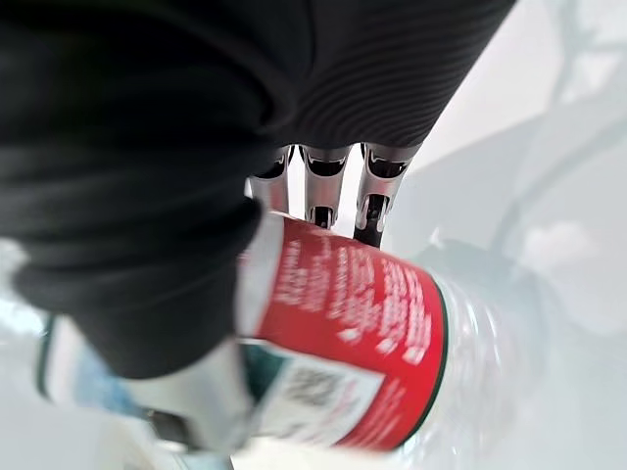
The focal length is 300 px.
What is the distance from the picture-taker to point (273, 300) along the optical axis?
84 mm

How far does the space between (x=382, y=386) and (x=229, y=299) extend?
0.043 m

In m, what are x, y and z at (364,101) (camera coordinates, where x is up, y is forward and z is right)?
(0.031, 0.063, 0.012)

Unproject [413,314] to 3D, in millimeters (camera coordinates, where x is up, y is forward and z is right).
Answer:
(-22, 97, 35)

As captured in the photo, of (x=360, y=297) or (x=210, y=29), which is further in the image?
(x=360, y=297)

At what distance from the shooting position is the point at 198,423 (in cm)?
7.4

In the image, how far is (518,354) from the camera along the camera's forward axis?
9.8 cm

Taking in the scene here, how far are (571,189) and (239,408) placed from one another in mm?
160

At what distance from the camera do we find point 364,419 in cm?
6.6

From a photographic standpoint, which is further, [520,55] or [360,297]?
[520,55]

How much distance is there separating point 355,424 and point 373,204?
81 mm

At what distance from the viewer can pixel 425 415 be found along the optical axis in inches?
2.80

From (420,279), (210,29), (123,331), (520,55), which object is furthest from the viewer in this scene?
(520,55)

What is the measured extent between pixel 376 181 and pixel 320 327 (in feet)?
0.189

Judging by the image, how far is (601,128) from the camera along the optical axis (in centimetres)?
12.2

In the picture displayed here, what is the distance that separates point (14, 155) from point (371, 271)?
87 mm

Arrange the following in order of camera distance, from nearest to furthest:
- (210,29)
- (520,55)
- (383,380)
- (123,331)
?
(210,29) < (123,331) < (383,380) < (520,55)

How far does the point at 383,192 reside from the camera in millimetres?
113

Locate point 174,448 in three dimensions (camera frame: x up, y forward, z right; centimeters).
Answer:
(-5.2, 7.7, -3.4)

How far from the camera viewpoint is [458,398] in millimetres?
101

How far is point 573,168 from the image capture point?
130 millimetres

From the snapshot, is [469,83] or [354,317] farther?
[469,83]

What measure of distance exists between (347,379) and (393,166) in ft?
0.227
